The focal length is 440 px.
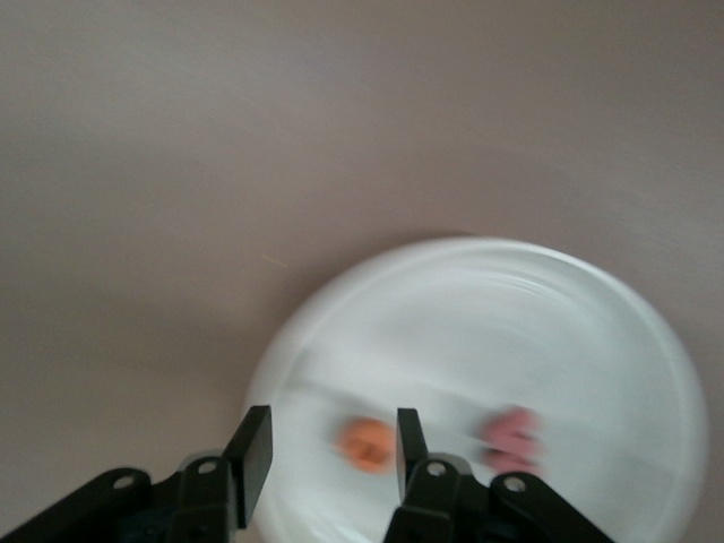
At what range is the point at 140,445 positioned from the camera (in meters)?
0.222

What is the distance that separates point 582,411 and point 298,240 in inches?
6.16

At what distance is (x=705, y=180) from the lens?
0.196 meters

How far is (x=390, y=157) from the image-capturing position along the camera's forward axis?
19.6cm

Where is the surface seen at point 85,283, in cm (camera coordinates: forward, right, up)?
(20.7, -13.4, -0.5)

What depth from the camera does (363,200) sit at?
0.652 ft

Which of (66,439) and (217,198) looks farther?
(66,439)

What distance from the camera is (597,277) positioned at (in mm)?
181

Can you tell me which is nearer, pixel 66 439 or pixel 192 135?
pixel 192 135

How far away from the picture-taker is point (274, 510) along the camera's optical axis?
0.678 feet

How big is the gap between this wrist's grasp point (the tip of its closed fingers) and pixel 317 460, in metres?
0.059

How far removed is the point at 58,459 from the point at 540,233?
266 millimetres

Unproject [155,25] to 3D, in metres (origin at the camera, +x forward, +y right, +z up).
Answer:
(0.188, -0.091, 0.107)

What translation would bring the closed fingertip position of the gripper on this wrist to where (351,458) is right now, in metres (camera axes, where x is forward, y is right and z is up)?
(0.045, 0.004, -0.029)

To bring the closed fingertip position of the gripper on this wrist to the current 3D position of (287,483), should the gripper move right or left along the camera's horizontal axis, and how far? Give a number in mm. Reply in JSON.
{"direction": "left", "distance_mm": 26}

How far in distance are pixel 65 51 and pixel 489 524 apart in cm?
24.1

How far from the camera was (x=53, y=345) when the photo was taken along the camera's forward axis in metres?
0.213

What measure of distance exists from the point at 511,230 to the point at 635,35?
97 mm

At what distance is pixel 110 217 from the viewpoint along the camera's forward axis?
202 millimetres

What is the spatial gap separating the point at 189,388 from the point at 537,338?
0.169m

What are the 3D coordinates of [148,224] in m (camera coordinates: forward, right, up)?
(0.202, -0.100, 0.023)

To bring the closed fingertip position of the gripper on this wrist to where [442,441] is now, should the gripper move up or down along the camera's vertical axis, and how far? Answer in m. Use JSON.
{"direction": "down", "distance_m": 0.022}

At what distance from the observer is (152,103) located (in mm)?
193

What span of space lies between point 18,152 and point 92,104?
1.63 inches
